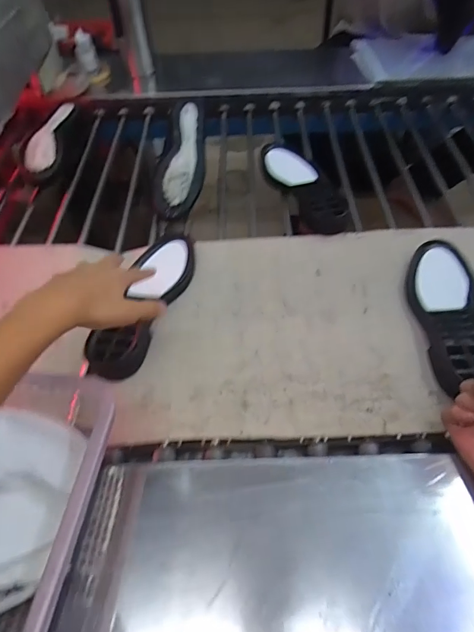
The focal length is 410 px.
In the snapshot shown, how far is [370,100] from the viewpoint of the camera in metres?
0.930

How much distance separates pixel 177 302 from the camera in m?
0.597

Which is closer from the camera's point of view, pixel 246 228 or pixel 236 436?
pixel 236 436

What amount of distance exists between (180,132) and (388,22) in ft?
2.768

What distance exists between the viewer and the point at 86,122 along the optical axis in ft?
2.974

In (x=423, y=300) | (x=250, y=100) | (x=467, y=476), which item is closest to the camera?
(x=467, y=476)

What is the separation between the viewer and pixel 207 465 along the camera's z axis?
42.5cm

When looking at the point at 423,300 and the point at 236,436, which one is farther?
the point at 423,300

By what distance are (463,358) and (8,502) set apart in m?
0.506

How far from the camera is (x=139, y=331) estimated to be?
0.538 metres

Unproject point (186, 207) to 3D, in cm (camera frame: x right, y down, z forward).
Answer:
(-8.8, -18.8, 70.4)

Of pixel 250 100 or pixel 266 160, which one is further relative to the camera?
pixel 250 100

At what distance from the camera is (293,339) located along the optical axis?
54.4cm

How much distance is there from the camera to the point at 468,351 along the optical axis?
486mm

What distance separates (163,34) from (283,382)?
8.447 feet

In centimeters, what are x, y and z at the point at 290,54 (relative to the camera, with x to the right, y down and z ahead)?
(13.7, -66.5, 103.9)

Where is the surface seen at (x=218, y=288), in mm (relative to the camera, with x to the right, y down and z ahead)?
(-28, -41, 605)

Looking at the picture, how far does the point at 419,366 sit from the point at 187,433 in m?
0.298

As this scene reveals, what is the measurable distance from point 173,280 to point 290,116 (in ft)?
1.776

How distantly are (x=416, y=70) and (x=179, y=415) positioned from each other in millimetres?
1011

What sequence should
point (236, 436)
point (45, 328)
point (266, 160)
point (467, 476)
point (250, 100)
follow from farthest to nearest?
point (250, 100)
point (266, 160)
point (236, 436)
point (467, 476)
point (45, 328)

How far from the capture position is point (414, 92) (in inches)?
36.49

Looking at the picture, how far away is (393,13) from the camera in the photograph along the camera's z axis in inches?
44.48
